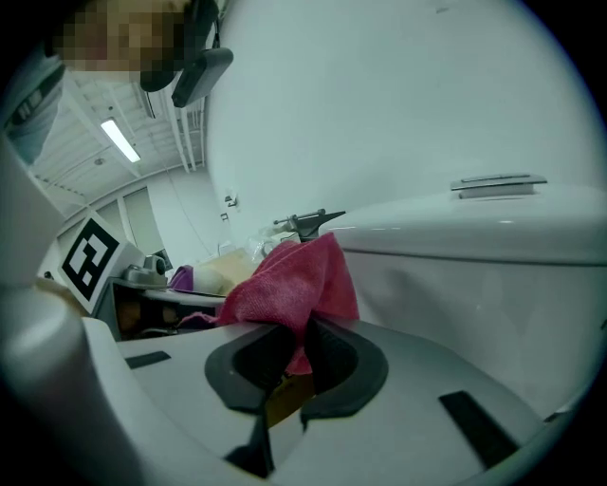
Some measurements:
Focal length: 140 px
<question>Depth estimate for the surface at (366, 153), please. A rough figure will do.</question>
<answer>28 centimetres</answer>
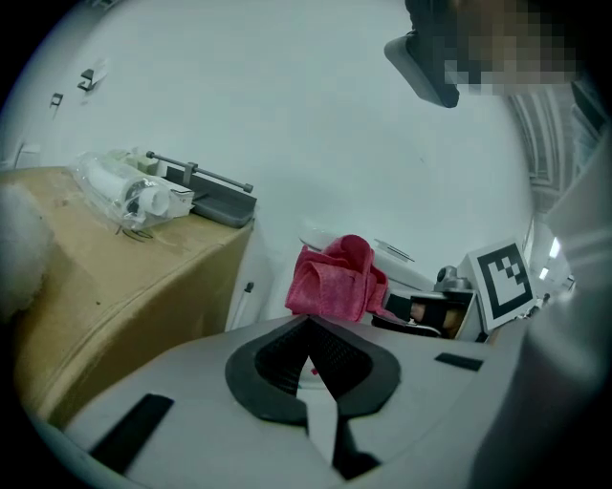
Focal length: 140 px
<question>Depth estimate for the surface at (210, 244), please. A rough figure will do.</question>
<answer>17 centimetres</answer>
